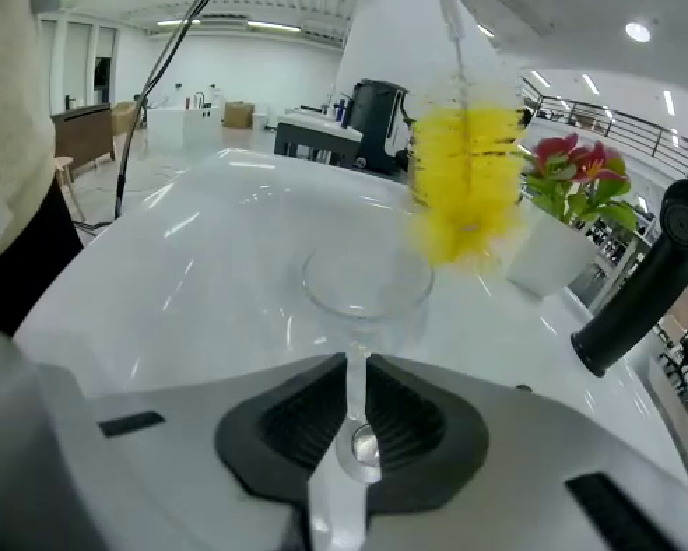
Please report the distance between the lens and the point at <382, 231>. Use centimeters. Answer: 18.5 centimeters
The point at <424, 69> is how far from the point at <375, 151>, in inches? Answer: 64.8 inches
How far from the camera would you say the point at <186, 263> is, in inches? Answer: 4.0 inches
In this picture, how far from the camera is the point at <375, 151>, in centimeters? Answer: 228.5 centimeters
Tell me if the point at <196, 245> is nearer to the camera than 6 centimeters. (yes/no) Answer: no
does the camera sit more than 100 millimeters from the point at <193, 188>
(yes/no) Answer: yes
